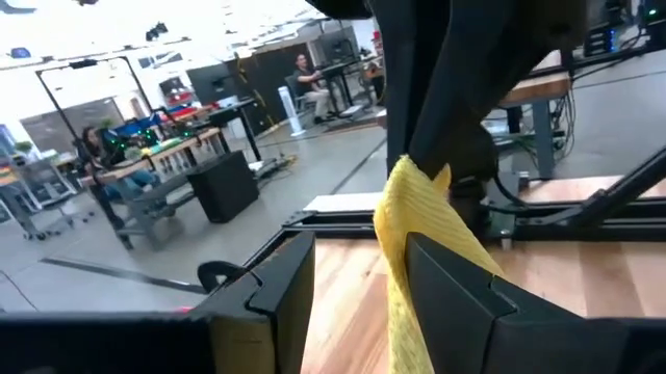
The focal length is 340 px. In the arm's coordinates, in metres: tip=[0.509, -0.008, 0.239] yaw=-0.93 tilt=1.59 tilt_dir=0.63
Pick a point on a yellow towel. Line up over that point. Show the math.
Yellow towel: at (414, 211)
Spot straight below the gripper: below the image
Gap right in the image ≈ 0.020 m
Gap up in the image ≈ 0.020 m
Image right, in the arm's axes = (cos(yaw), sin(yaw)) = (cos(-0.93), sin(-0.93)) = (0.598, -0.802)
Image up, in the arm's axes = (-sin(yaw), cos(yaw)) = (0.802, 0.598)
Move = gap right × image right + gap up × image up = 0.020 × (0.598, -0.802) + 0.020 × (0.802, 0.598) = (0.028, -0.004) m
New position = tip + move = (0.509, -0.008) + (0.028, -0.004) = (0.537, -0.012) m
Length of the move = √(0.028² + (-0.004)²) = 0.028 m
Already lined up (within 0.02 m)? 0.028 ≥ 0.02, so no
